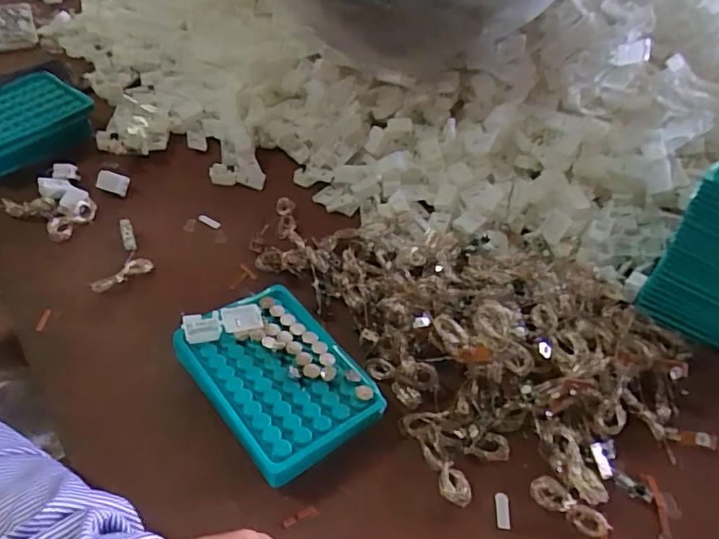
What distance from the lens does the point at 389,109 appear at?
60.8 centimetres

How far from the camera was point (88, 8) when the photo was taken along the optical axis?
0.767 meters

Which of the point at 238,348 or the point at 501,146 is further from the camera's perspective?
the point at 501,146

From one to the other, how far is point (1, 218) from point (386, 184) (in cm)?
36.8

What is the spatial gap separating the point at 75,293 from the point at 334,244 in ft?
0.758

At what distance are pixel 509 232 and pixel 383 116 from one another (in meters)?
0.190

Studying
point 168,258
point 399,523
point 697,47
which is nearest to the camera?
point 399,523

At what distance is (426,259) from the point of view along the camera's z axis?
0.494 metres

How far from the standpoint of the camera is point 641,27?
605 mm

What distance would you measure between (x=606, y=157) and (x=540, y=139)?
6.3cm

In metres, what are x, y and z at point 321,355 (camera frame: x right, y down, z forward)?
(-0.028, 0.062, 0.380)

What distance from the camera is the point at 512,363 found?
1.260 feet

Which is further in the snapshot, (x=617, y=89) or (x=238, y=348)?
(x=617, y=89)

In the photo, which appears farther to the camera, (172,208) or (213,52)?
(213,52)

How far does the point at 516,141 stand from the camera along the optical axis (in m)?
0.591

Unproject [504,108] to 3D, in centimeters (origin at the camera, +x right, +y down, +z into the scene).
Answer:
(14.3, -16.0, 59.9)

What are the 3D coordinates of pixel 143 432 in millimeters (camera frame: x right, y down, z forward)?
(-155, 116, 365)

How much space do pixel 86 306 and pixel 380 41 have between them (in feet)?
1.256

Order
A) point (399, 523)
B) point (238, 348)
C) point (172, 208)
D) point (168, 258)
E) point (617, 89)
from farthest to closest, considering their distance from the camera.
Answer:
point (617, 89), point (172, 208), point (168, 258), point (238, 348), point (399, 523)

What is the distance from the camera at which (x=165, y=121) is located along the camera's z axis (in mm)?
619

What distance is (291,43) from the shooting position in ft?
2.045

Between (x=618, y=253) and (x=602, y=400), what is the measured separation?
7.28 inches

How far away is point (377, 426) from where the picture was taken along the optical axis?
386mm
